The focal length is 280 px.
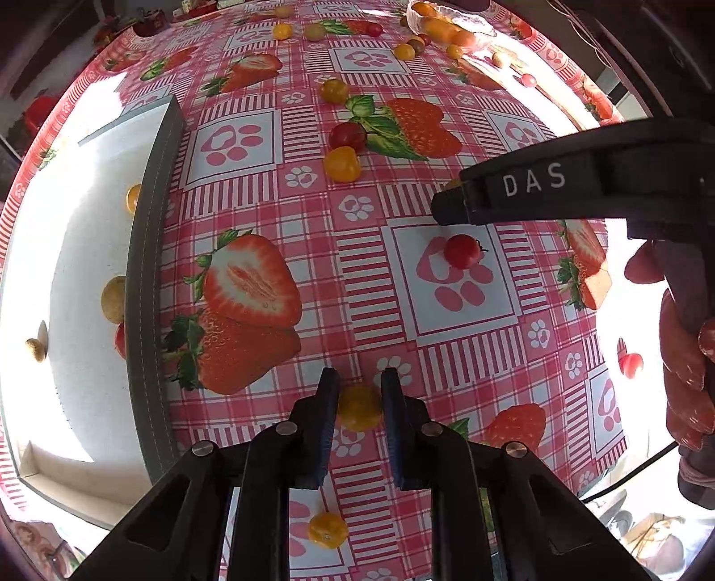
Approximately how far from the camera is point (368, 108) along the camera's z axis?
17.5cm

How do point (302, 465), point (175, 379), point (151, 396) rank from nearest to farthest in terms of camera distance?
1. point (302, 465)
2. point (151, 396)
3. point (175, 379)

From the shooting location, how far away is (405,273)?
0.145 meters

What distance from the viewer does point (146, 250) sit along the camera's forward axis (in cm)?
11.3

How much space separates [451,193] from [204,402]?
168 mm

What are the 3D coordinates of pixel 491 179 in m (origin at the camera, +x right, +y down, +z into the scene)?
(0.034, -0.033, 0.060)

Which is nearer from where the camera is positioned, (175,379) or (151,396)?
(151,396)

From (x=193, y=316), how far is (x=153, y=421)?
0.060 metres

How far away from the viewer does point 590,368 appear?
0.144 metres

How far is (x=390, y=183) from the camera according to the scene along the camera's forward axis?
6.23 inches

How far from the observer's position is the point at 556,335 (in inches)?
5.78

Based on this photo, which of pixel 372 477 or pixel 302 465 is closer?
pixel 302 465

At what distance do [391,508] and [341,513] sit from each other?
1.02 inches

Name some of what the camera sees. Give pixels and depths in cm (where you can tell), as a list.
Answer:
- white tray [85, 250]
- yellow cherry tomato [358, 407]: 11.6 cm

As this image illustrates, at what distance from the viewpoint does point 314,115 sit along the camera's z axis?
0.168m

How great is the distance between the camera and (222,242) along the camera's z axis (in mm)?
139

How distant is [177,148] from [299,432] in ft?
0.692

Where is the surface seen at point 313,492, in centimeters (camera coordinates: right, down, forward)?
(-2.4, 9.4, 11.5)
